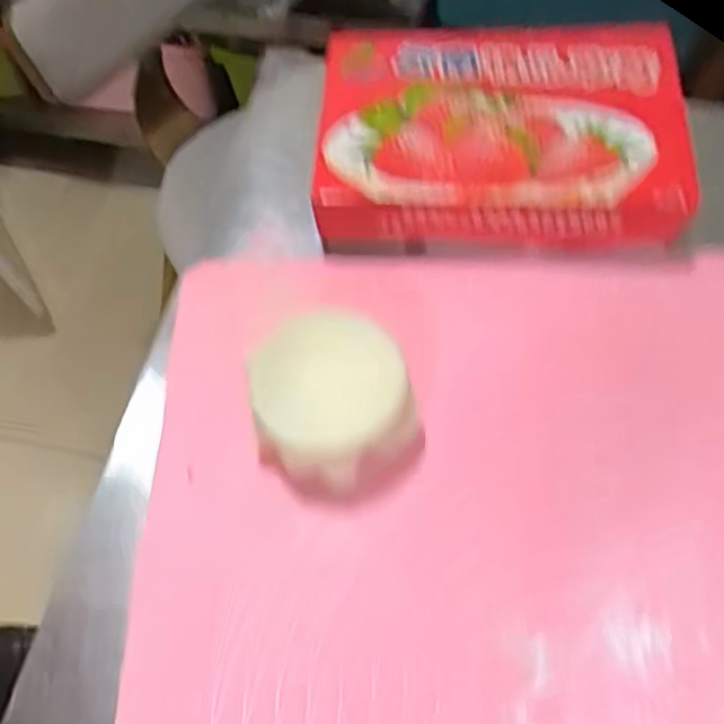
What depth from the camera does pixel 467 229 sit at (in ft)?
1.25

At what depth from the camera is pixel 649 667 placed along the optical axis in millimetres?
294

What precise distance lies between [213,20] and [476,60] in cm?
86.8

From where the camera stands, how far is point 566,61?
41.6 centimetres

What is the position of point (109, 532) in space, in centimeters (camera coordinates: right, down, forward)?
(-11.4, 7.7, 32.3)

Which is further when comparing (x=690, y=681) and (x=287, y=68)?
(x=287, y=68)

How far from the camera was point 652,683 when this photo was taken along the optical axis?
0.29m

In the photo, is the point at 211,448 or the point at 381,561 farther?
the point at 211,448

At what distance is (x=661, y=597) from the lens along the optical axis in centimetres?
30.6

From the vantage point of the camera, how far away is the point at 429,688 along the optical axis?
0.29 metres

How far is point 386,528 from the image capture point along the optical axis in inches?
12.74

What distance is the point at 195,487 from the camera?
1.113ft

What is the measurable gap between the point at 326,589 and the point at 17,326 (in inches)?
50.57

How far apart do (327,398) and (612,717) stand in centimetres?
17.4

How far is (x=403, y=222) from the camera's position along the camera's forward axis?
0.38m

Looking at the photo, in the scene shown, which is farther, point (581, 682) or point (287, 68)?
point (287, 68)

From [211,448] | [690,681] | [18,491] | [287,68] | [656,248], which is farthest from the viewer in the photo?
[18,491]

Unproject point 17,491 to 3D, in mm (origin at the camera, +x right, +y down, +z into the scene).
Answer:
(-612, 229, 1266)

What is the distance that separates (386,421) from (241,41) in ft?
3.34

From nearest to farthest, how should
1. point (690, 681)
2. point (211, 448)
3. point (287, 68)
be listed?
point (690, 681) < point (211, 448) < point (287, 68)

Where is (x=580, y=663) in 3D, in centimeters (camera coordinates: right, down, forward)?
(9.0, 12.5, 29.5)

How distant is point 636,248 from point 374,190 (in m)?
0.14

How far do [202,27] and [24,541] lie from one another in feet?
3.06
